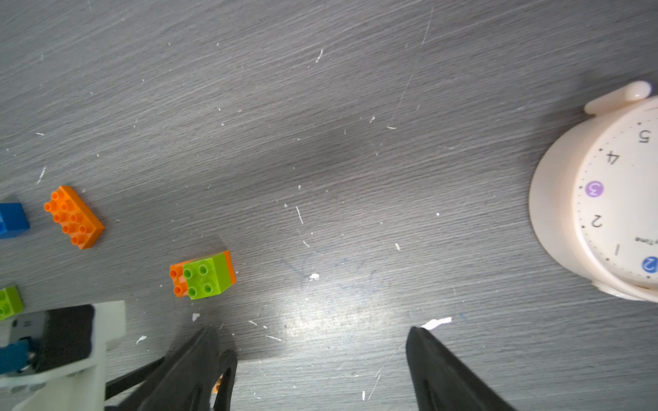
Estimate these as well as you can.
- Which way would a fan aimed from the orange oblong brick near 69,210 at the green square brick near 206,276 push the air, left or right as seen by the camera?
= right
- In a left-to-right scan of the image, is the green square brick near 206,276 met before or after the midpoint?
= before
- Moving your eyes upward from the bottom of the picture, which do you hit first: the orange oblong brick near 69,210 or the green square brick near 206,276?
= the green square brick
